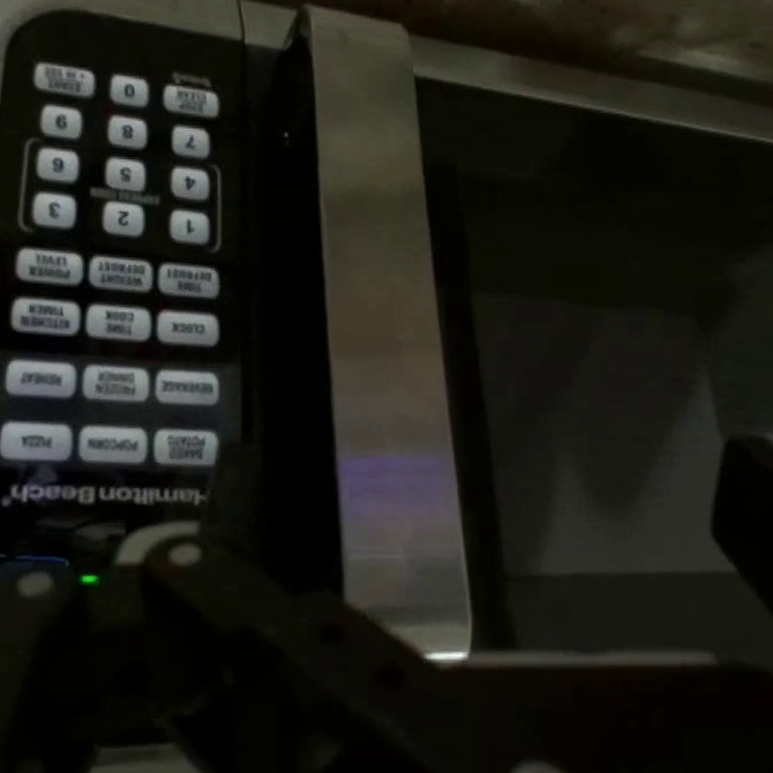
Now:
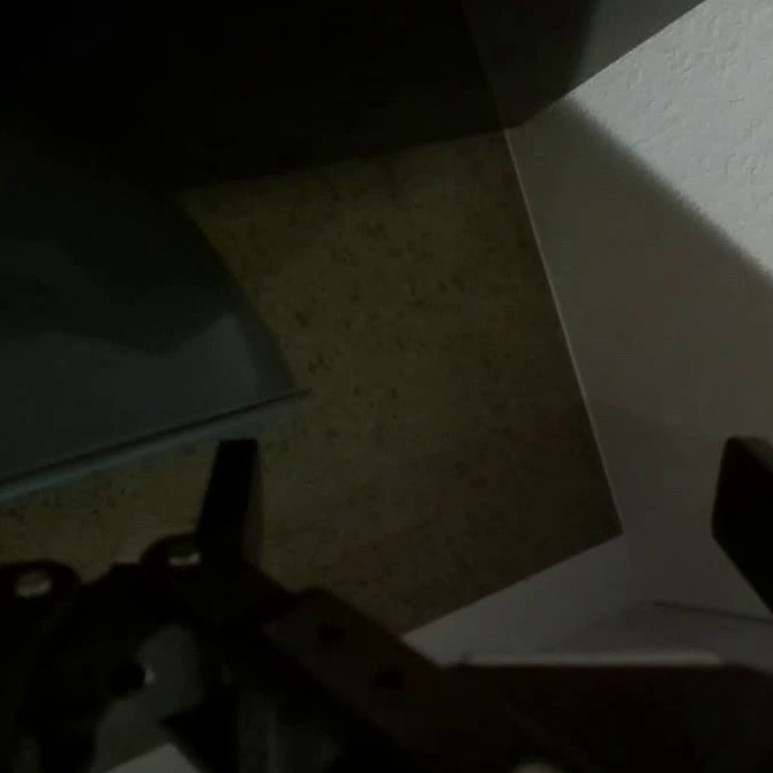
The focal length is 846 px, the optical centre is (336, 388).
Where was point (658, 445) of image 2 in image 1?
out of view
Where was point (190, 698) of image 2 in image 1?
on the gripper
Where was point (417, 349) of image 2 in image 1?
out of view
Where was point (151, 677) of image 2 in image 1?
on the gripper
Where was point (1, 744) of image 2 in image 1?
on the gripper
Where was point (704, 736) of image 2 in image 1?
on the gripper
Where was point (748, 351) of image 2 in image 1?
out of view
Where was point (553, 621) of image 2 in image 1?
out of view
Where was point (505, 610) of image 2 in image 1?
out of view
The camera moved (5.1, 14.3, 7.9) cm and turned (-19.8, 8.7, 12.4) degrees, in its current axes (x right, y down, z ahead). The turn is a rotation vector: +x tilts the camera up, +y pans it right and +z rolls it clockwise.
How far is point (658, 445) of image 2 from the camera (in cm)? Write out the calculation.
Match in image 1: out of view, so can't triangulate
Depth by eye ≈ 61.2 cm
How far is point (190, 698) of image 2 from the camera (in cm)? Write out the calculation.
Match in image 1: it moves with the camera, so can't triangulate
Depth by eye ≈ 11.6 cm
